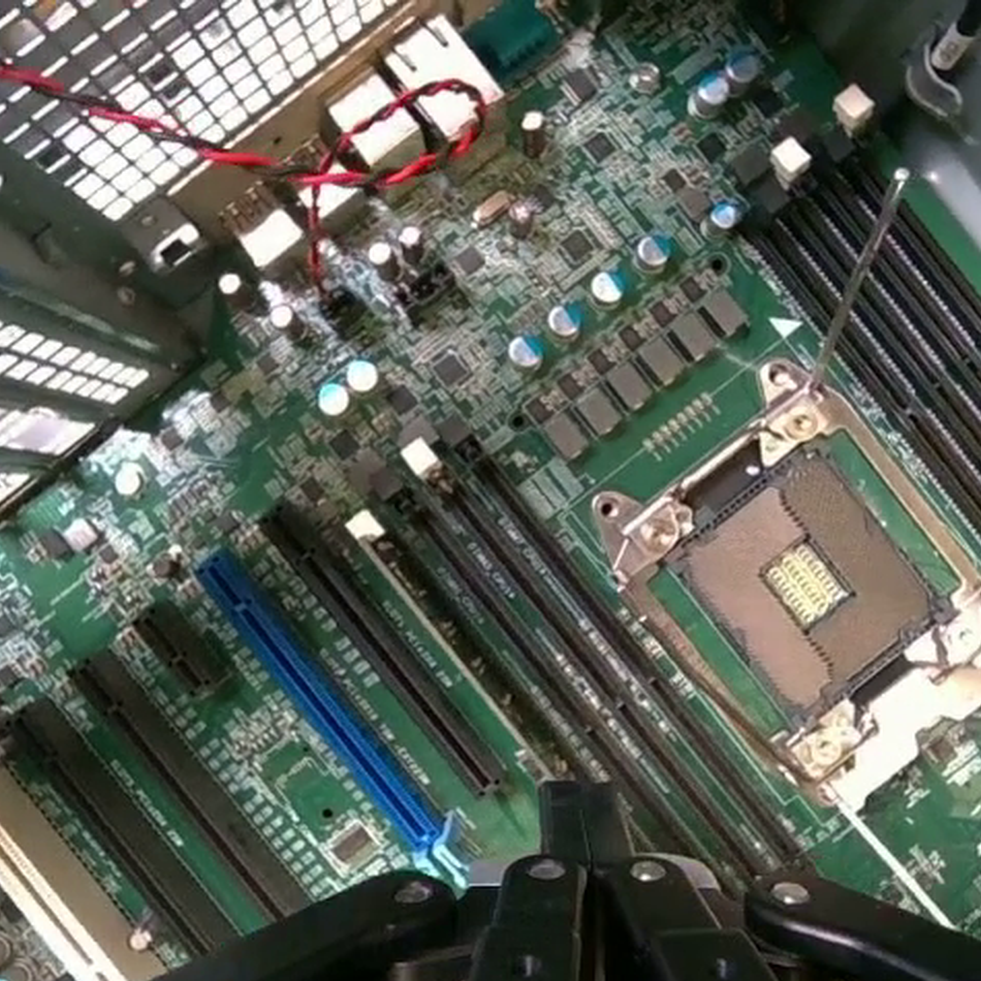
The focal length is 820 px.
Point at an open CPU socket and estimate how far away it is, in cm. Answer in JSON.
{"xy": [812, 585], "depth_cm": 21.2}
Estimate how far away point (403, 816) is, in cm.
20.1
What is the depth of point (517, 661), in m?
0.211
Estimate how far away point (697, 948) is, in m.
0.084
